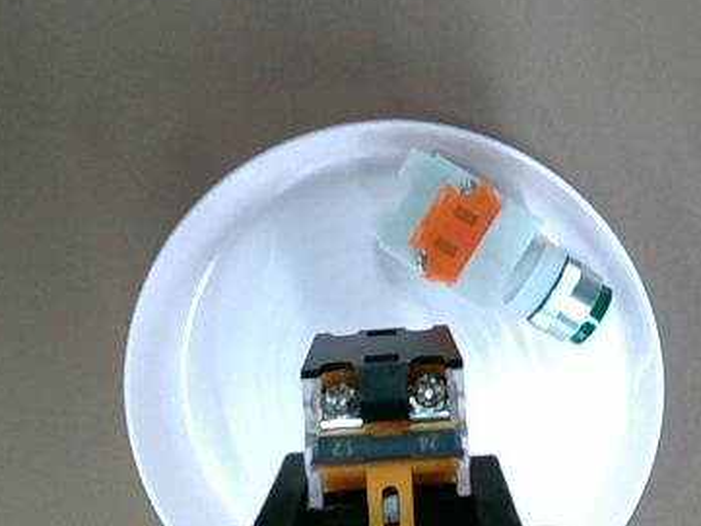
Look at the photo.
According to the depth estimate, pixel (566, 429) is 0.266 m from the camera.
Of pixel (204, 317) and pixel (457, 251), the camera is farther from pixel (204, 317).
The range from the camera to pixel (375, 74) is 0.267 m.
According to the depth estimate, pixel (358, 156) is 0.262 m from the camera.
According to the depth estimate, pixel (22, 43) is 0.282 m from the camera.
